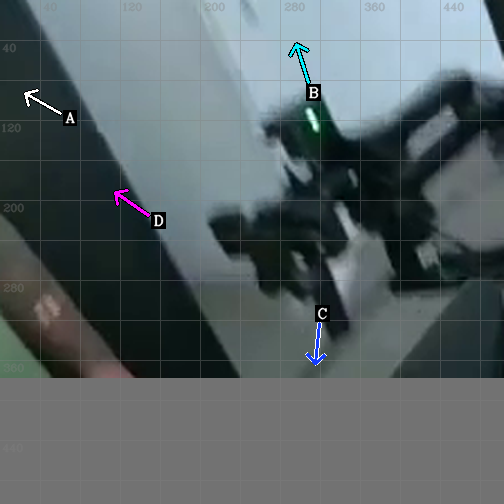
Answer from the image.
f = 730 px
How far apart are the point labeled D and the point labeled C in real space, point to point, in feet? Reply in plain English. 3.6ft or so.
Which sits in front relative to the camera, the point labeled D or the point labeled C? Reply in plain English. The point labeled D, by the look of it.
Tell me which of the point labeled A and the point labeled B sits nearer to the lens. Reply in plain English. The point labeled A is closer to the camera.
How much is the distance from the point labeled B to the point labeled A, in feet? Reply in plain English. Around 5.1ft.
